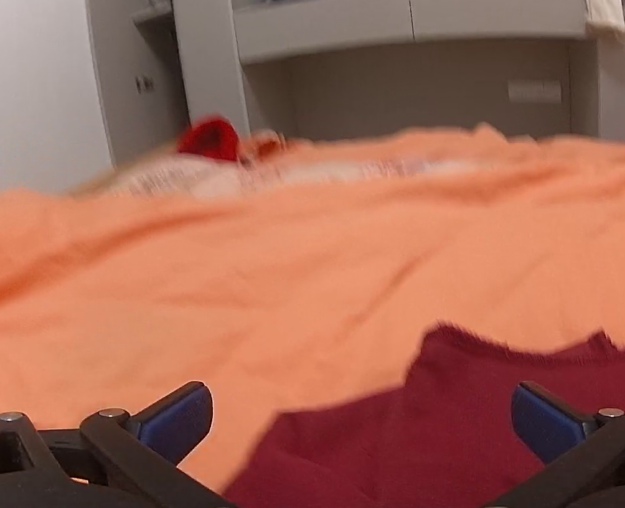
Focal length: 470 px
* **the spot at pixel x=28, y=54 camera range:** 1.4 meters
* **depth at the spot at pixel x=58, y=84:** 1.5 meters
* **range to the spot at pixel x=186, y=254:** 0.4 meters
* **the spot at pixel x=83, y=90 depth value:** 1.7 meters
